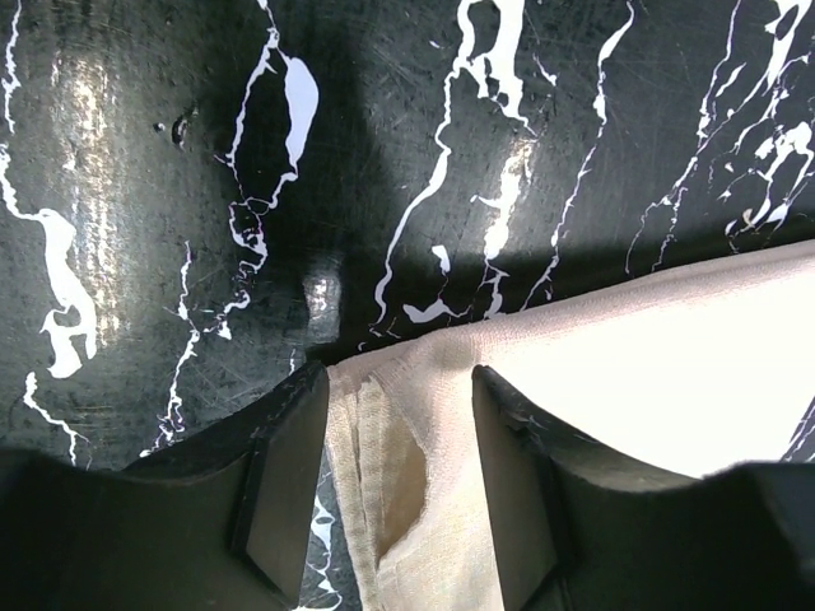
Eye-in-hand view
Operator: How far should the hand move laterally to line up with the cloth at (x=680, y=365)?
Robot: right: 11.5 centimetres
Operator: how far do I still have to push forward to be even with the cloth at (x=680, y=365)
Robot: 3.5 centimetres
